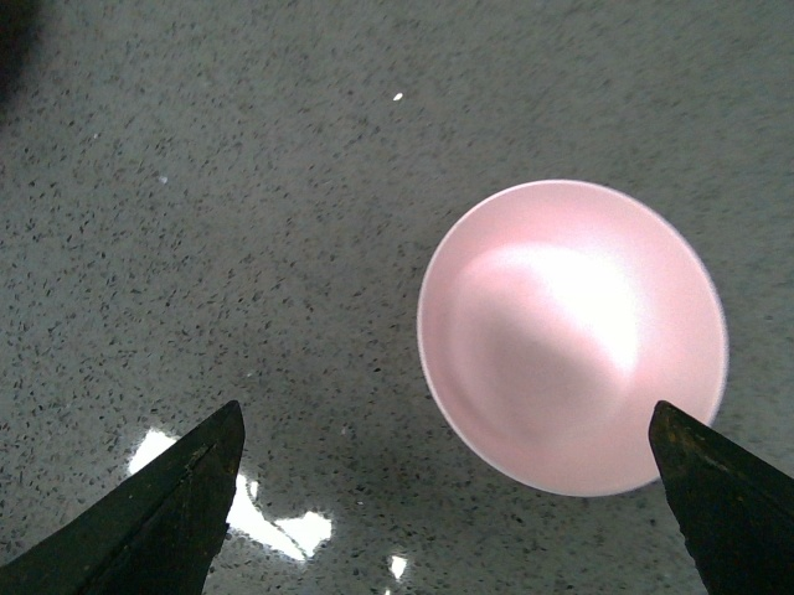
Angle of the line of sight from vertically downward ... 15°
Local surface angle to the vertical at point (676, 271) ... 20°
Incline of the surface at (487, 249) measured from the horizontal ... 69°
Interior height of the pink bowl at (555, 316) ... 4.5 cm
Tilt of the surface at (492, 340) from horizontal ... 1°
